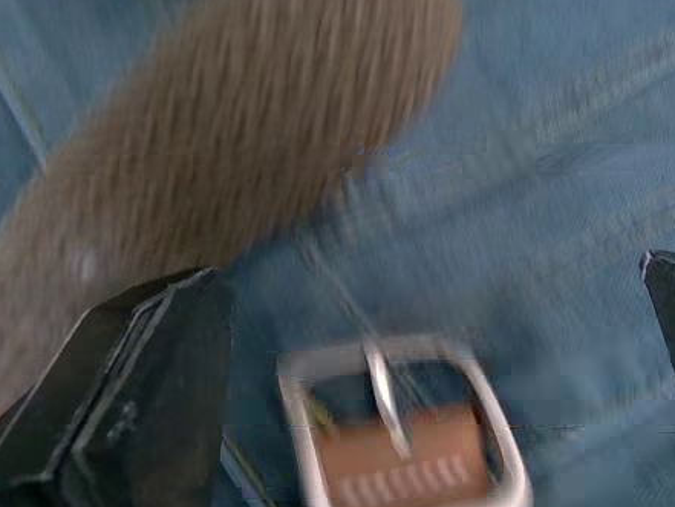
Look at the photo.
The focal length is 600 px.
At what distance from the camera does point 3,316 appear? Roughly 11.8 cm
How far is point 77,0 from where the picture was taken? Roughly 18.4 cm
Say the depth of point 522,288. Roughly 14.9 cm
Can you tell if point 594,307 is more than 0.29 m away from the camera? No
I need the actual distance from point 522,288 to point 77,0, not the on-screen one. Roughly 15.4 cm
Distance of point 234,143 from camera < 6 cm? No
